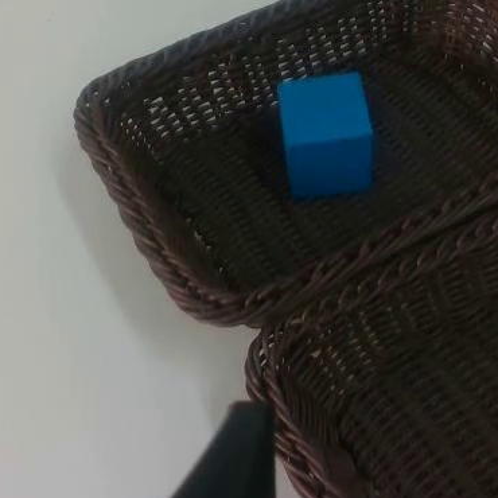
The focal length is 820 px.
Input: Please report the distance between the lens and the blue cube @ [326, 136]. Reply in plain English.
Output: Estimated at 45.9 centimetres.
Input: Along its longest axis, how long is the blue cube @ [326, 136]? Reply in plain English.
Output: Looks like 7.1 centimetres.
Input: Would you say the blue cube @ [326, 136] is wider than 3.9 centimetres?
Output: Yes.
